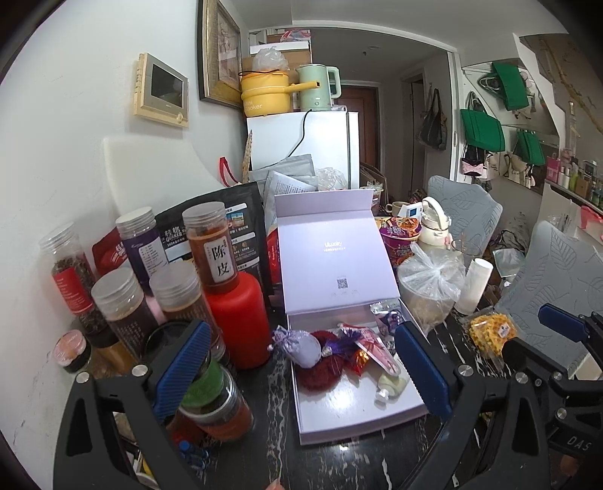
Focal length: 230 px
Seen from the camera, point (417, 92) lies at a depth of 2.19 m.
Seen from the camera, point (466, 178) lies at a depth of 1.58 m.
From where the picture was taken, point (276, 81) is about 0.78 m away.
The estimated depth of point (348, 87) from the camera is 3.05 m.
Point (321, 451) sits 0.23 m from the camera.
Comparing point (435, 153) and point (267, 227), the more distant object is point (435, 153).
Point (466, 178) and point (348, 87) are 2.67 m apart.
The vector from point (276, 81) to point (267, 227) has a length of 0.68 m.
